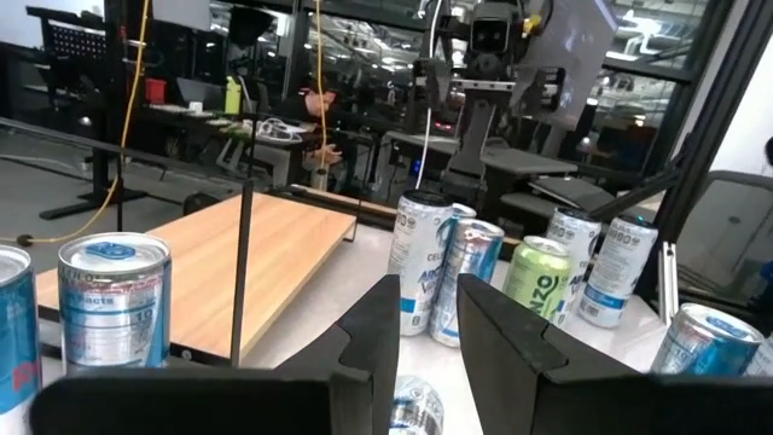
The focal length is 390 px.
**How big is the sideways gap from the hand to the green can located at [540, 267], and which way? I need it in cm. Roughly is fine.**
15 centimetres right

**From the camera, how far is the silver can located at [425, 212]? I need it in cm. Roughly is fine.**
38 centimetres

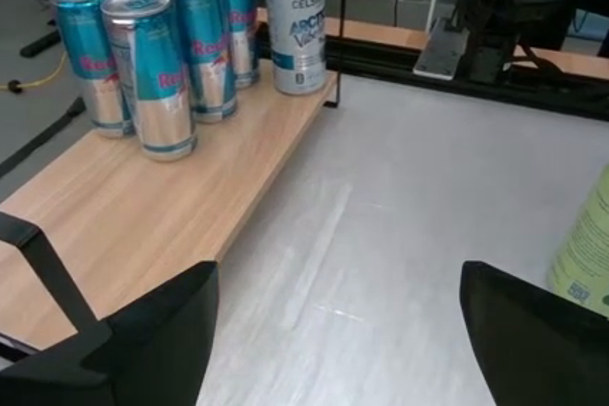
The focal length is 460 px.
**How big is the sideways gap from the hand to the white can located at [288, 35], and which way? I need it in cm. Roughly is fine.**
2 centimetres left

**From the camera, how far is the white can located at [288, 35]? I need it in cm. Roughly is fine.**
45 centimetres

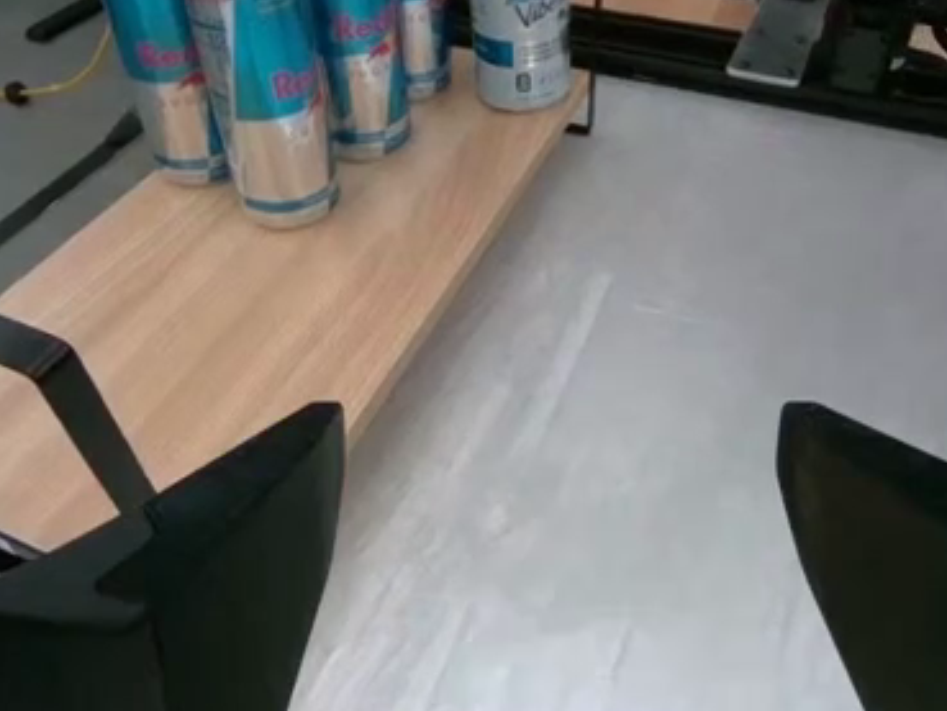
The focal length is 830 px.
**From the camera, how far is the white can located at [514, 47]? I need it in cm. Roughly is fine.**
46 centimetres

